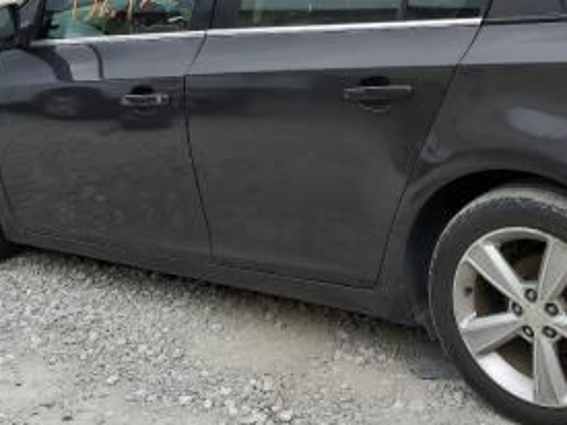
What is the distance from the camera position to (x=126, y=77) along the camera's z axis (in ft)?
12.8

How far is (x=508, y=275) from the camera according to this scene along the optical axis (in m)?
3.01

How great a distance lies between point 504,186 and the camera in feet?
9.85

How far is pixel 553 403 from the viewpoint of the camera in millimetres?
3038

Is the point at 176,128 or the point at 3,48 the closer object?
the point at 176,128

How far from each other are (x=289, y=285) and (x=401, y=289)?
17.9 inches

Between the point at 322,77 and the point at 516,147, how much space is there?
2.25 feet

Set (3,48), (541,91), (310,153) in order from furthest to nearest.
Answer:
(3,48) → (310,153) → (541,91)

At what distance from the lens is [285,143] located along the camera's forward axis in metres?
3.44

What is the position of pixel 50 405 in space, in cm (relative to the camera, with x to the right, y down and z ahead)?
(-73, 61, 372)

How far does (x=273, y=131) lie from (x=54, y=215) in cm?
128

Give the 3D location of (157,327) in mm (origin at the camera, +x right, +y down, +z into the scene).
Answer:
(-450, 413, 4179)

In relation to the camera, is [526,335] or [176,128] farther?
[176,128]

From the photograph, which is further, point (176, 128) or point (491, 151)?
point (176, 128)

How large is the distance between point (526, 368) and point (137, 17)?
1.84 metres

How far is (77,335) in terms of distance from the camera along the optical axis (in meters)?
4.21

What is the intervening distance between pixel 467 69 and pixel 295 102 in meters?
0.61

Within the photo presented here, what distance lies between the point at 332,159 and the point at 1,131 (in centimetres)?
167

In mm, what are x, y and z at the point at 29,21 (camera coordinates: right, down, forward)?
(-957, -728, 4380)

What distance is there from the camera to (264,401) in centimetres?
356

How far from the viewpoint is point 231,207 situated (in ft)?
12.1

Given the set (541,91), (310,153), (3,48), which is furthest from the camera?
(3,48)

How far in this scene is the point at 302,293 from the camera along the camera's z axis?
3650mm
